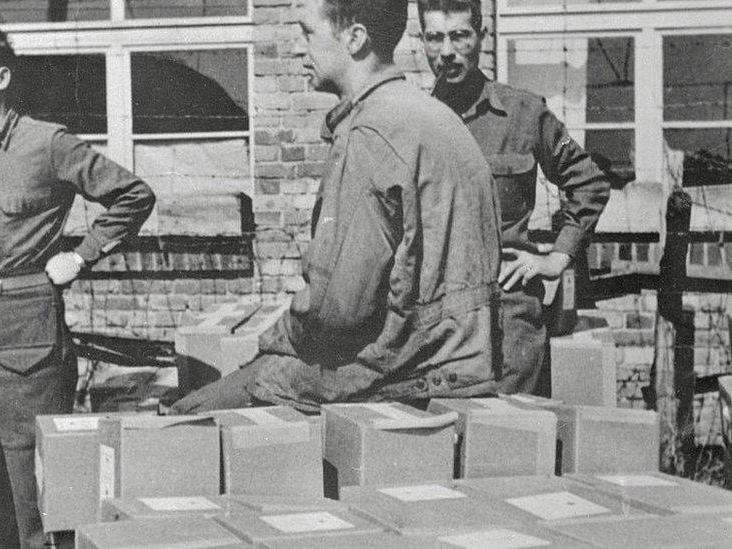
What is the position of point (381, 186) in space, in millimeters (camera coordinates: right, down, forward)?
(48, -274, 3405)

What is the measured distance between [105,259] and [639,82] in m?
2.28

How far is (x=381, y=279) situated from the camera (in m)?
3.37

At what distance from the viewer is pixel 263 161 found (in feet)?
14.4

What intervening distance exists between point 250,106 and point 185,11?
0.51 meters

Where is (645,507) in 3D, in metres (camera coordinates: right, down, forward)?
(0.61, 0.51, 2.41)

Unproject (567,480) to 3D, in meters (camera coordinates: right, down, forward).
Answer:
(0.49, 0.50, 2.68)

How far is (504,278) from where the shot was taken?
3.89 meters

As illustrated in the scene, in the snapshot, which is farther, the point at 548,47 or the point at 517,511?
the point at 548,47

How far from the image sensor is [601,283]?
4.30m

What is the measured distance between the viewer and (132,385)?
4519 mm

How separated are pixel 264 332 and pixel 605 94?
1754mm

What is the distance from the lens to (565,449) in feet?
9.86

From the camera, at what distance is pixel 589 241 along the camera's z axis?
4224 millimetres

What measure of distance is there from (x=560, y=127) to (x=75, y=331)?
2115mm

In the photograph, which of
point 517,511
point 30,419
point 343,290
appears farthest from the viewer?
point 30,419

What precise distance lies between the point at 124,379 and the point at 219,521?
235 centimetres

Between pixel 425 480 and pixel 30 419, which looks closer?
pixel 425 480

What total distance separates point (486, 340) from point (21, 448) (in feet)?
5.69

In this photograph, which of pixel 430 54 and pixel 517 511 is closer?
pixel 517 511

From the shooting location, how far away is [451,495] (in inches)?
98.4

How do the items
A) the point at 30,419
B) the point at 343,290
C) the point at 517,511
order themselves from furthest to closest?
the point at 30,419
the point at 343,290
the point at 517,511

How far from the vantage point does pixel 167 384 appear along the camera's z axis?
177 inches
